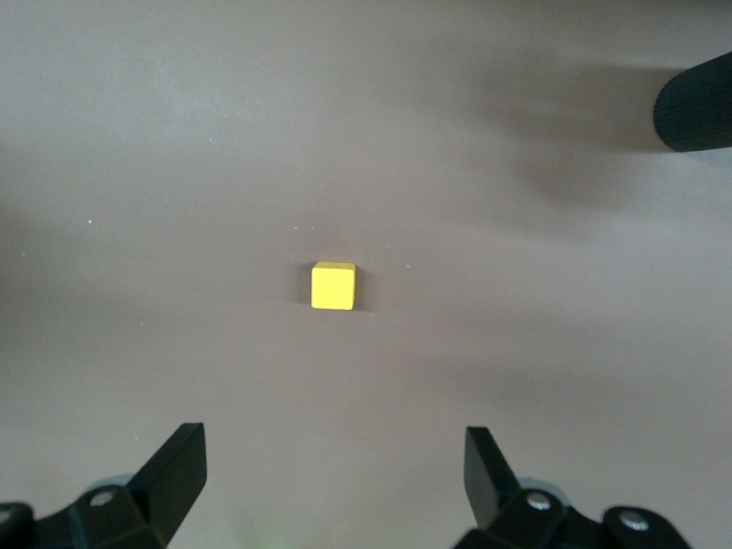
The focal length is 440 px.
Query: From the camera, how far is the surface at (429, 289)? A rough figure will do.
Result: Approximately 57cm
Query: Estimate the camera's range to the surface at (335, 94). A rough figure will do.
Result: Approximately 53cm
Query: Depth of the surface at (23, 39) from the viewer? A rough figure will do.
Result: Approximately 52cm
